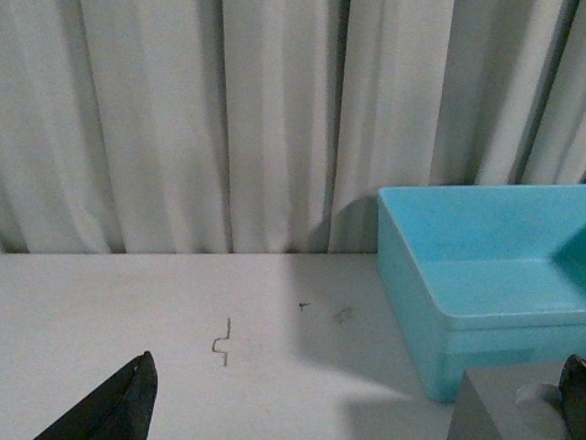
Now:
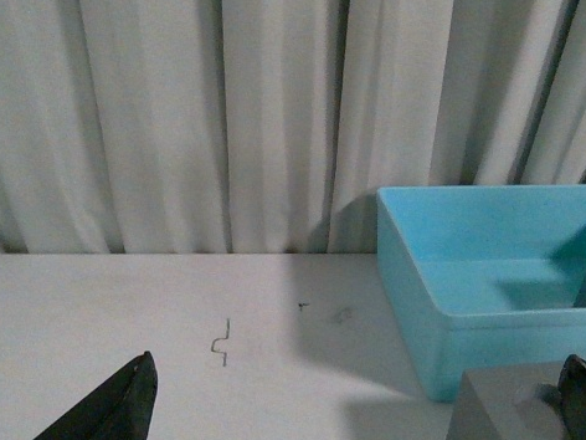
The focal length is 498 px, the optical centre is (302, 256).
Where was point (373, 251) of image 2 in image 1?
[373, 251]
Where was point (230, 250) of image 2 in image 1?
[230, 250]
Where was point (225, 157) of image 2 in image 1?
[225, 157]
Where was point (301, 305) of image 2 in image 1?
[301, 305]
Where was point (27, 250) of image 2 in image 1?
[28, 250]
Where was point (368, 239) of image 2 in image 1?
[368, 239]
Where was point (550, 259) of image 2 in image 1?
[551, 259]
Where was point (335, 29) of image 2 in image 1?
[336, 29]
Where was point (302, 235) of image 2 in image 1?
[302, 235]
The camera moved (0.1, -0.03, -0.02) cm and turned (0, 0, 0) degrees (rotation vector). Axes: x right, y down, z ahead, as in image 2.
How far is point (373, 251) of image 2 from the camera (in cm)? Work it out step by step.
Match in image 1: (373, 251)
Lens distortion: small
Corrected for the turn = (373, 251) rotated by (0, 0, 0) degrees = (373, 251)
Shift in x = 373 - 373 = 0 px, too small to triangulate
Estimated depth: about 62.6 cm
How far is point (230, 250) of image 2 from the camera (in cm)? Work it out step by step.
Match in image 1: (230, 250)
Lens distortion: small
Corrected for the turn = (230, 250) rotated by (0, 0, 0) degrees = (230, 250)
Shift in x = 230 - 230 = 0 px, too small to triangulate
Estimated depth: about 62.2 cm
